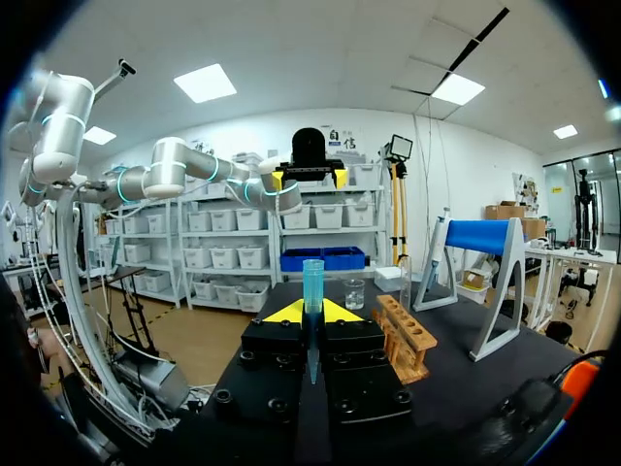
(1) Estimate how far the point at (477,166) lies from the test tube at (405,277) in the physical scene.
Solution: Best guess: 3.636 meters.
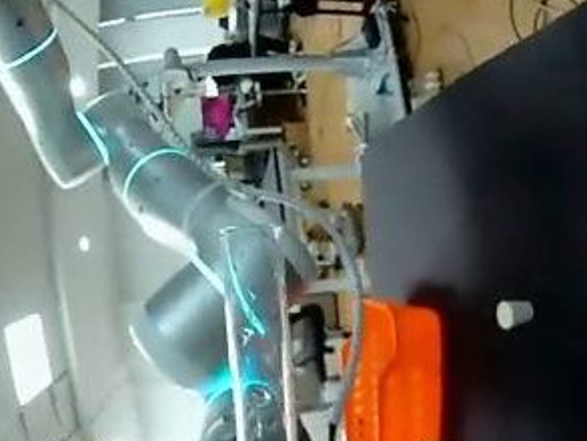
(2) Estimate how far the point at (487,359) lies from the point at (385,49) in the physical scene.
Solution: Best guess: 2.055 meters.
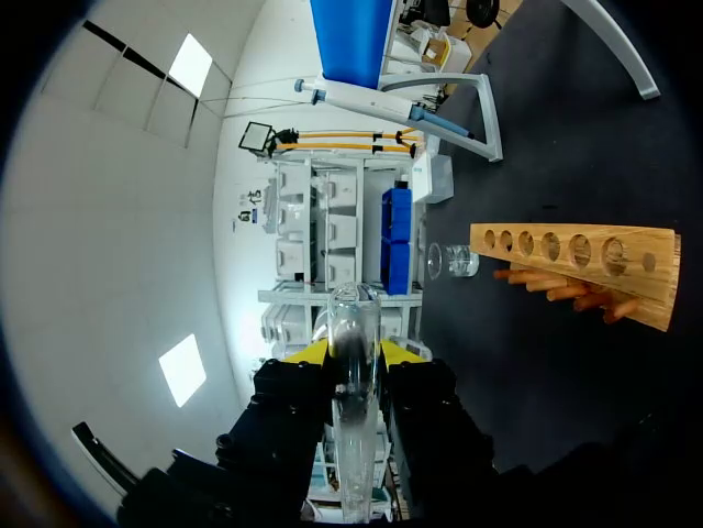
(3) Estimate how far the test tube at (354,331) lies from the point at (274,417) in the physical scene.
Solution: Best guess: 0.055 meters.
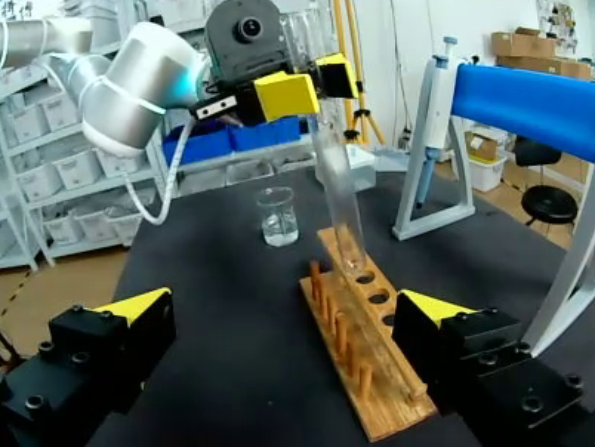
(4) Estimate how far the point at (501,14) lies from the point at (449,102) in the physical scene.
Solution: Best guess: 3.573 meters.
